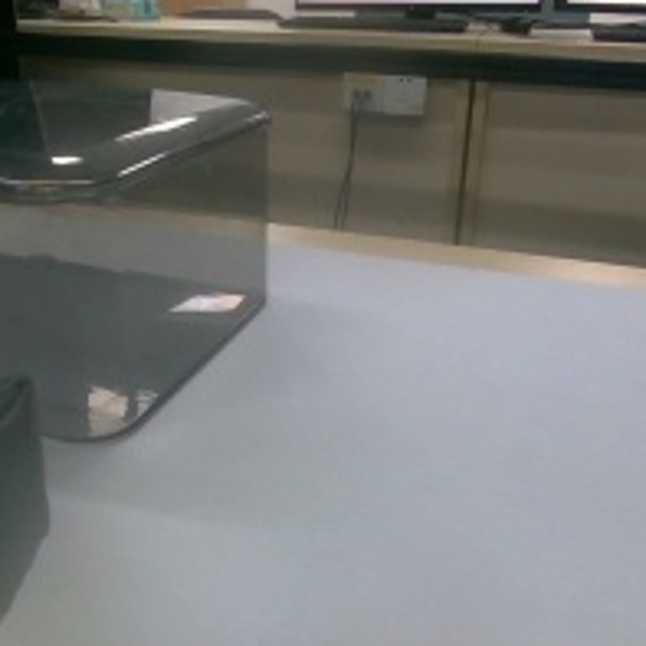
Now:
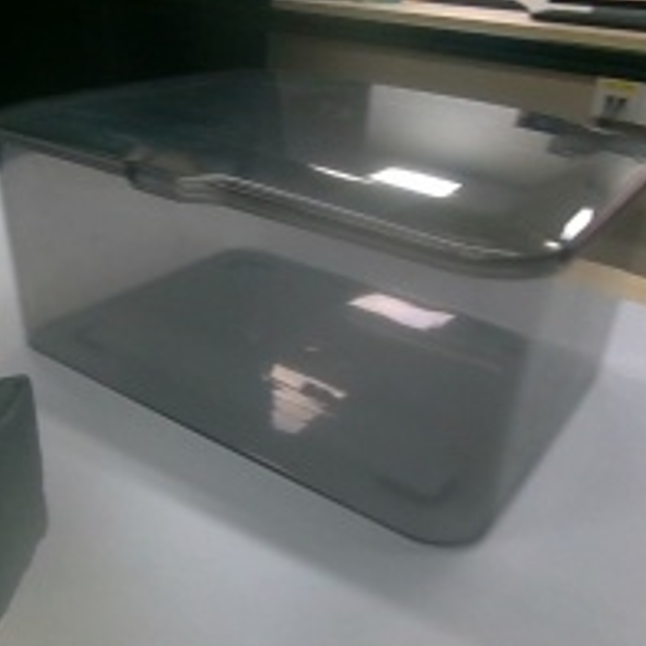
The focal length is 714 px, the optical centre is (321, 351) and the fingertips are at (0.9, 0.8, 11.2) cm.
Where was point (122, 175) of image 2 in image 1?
out of view
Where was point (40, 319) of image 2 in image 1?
out of view
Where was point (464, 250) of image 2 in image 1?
[21, 185]
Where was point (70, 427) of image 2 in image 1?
out of view
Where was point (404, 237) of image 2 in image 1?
out of view
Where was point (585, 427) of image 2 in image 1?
[246, 342]
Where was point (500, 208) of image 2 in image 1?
[78, 152]
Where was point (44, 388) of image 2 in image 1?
out of view
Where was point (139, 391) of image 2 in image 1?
out of view
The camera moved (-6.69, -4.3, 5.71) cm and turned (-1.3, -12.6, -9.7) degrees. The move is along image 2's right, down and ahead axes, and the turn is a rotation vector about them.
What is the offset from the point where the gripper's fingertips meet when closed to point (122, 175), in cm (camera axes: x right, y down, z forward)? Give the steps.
Match in image 1: out of view, so can't triangulate
Estimated depth ≈ 23.6 cm
Right of the camera = (x - centre x) * depth / focal length = (122 - 321) * 23.6 / 714 = -6.6 cm
Down from the camera = (y - centre y) * depth / focal length = (175 - 351) * 23.6 / 714 = -5.8 cm
From the fingertips = (right, down, depth) - fingertips = (-6.6, -5.8, 23.6) - (0.9, 0.8, 11.2) = (-7.5, -6.6, 12.4) cm
Between the fingers? no
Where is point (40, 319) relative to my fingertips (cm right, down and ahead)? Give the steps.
Match in image 1: out of view, so can't triangulate
Estimated depth ≈ 30.6 cm
Right of the camera = (x - centre x) * depth / focal length = (40 - 321) * 30.6 / 714 = -12.0 cm
Down from the camera = (y - centre y) * depth / focal length = (319 - 351) * 30.6 / 714 = -1.4 cm
From the fingertips = (right, down, depth) - fingertips = (-12.0, -1.4, 30.6) - (0.9, 0.8, 11.2) = (-12.9, -2.2, 19.4) cm
Between the fingers? no
